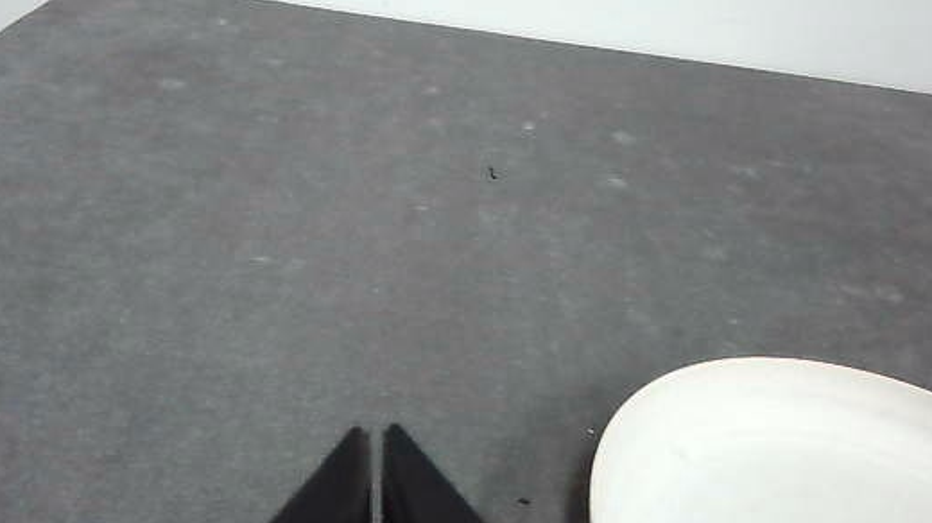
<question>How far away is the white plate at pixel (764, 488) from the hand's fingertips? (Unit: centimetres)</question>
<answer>22.9 centimetres</answer>
